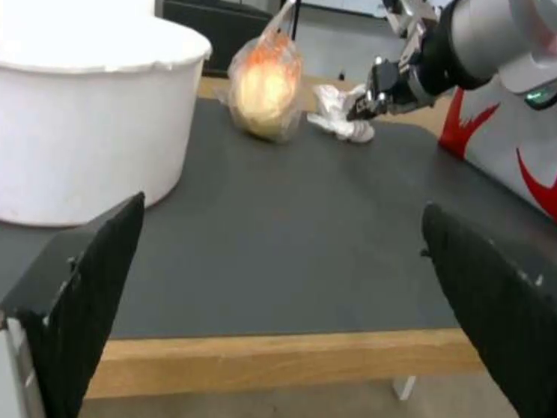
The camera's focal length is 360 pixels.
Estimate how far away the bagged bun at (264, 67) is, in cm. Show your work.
True span ≈ 9.3 cm
Edges: (229, 67), (302, 68)
Apparent span = √((302 − 229)² + (68 − 67)²) = 73 px
Depth = focal length × true span ÷ apparent span = 360 × 9.3 ÷ 73 = 45.9 cm
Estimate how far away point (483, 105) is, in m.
0.46
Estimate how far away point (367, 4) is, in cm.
293.9
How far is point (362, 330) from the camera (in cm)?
24.0
